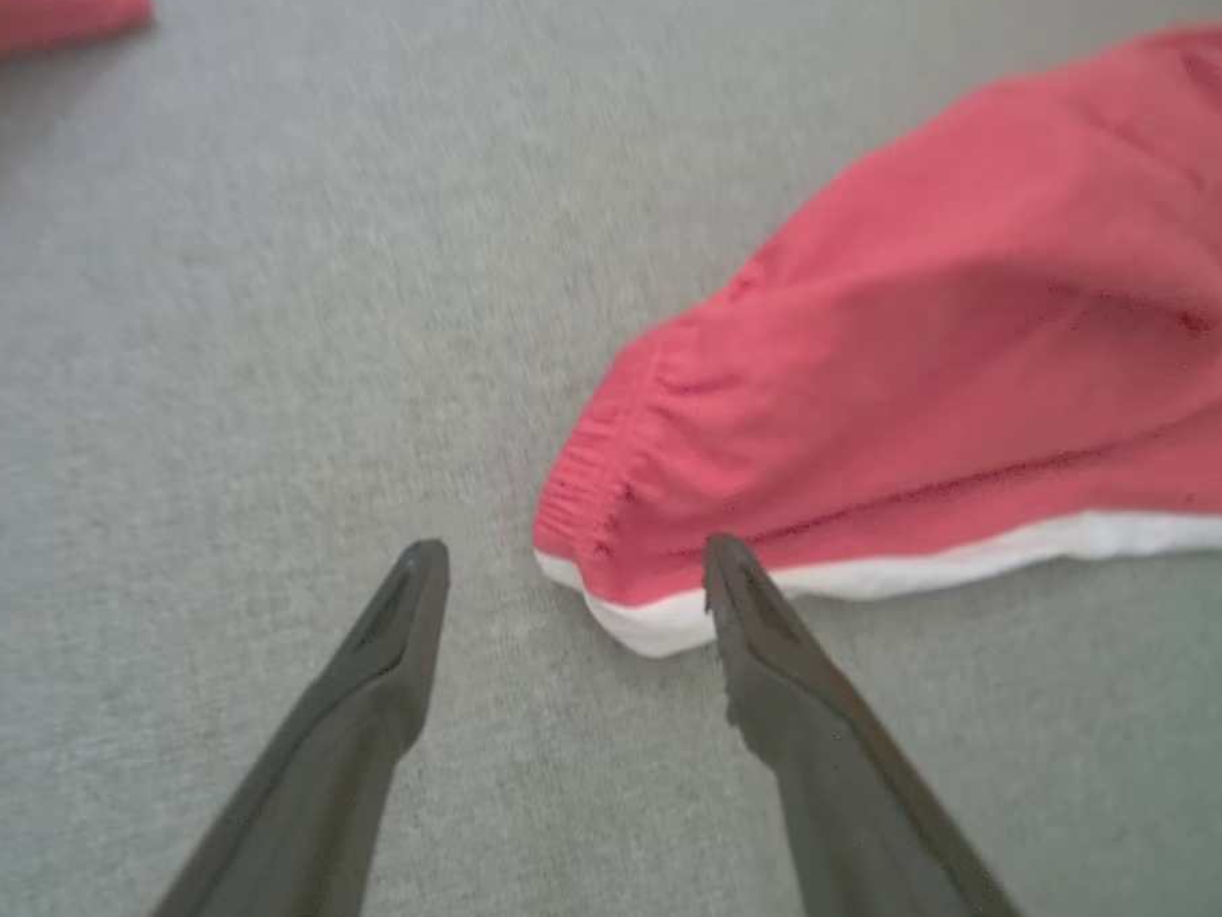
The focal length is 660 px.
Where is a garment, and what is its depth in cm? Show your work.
Pixel: (989, 363)
Endpoints: (923, 125), (999, 572)
Size in the image = sqrt((999 - 923)**2 + (572 - 125)**2) = 453 px
Physical size ~ 11.3 cm
Depth = focal length * physical size / size in the image = 660 * 11.3 / 453 = 16.5 cm
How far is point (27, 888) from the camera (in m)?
0.125
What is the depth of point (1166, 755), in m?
0.177
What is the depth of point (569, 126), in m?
0.207
